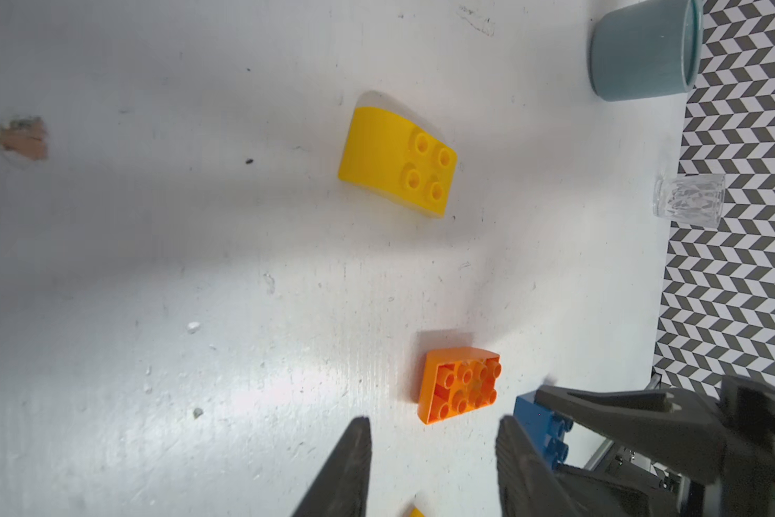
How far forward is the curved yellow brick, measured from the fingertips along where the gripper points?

9.6 cm

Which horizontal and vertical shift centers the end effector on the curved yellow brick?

left: 0.7 cm; up: 4.1 cm

